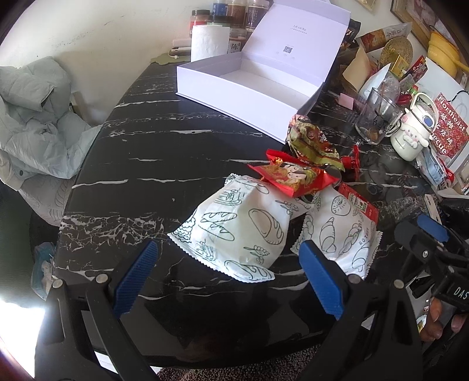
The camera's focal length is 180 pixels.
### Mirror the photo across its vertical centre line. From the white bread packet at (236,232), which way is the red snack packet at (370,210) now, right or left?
left

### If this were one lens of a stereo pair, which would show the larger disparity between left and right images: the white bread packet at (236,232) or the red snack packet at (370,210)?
the white bread packet

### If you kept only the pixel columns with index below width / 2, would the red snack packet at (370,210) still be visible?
no

